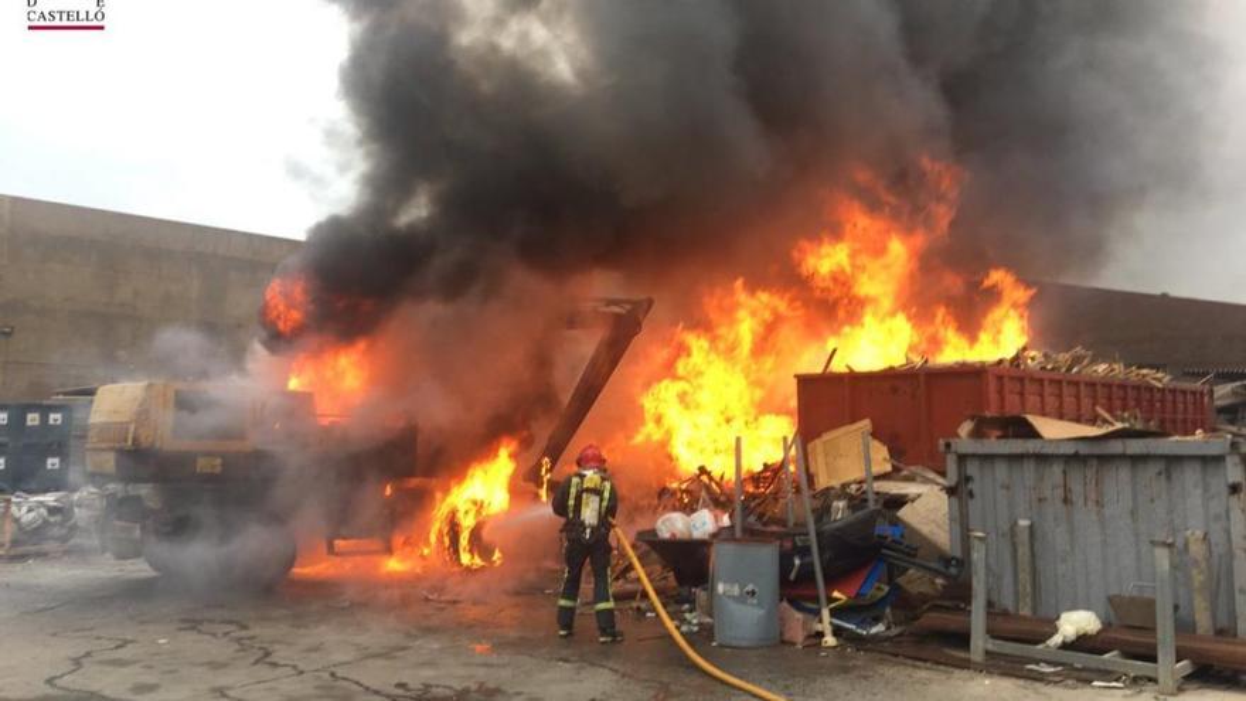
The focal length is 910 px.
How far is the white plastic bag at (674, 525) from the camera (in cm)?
787.9
